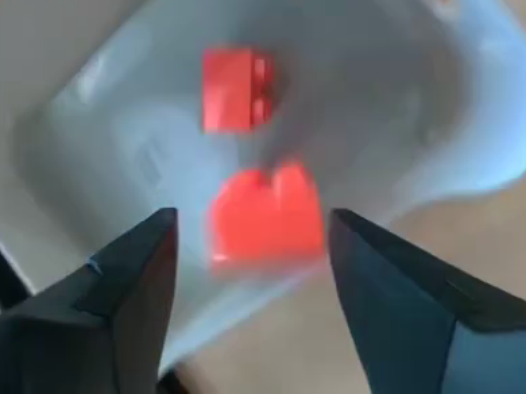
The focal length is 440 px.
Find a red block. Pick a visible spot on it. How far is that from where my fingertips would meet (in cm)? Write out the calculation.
Where the fingertips would meet: at (261, 231), depth ≈ 11.0 cm
Red block: at (236, 68), depth ≈ 16.8 cm
Ahead = object depth - fingertip depth = 16.8 - 11.0 = 5.8 cm
Right of the fingertips ≈ -0.4 cm
Down from the fingertips ≈ -5.2 cm
Distance = √(ahead² + right² + down²) = √(5.8² + (-0.4)² + (-5.2)²) = 7.8 cm
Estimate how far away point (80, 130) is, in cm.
22.7
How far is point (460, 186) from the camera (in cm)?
11.9
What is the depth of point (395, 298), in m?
0.07
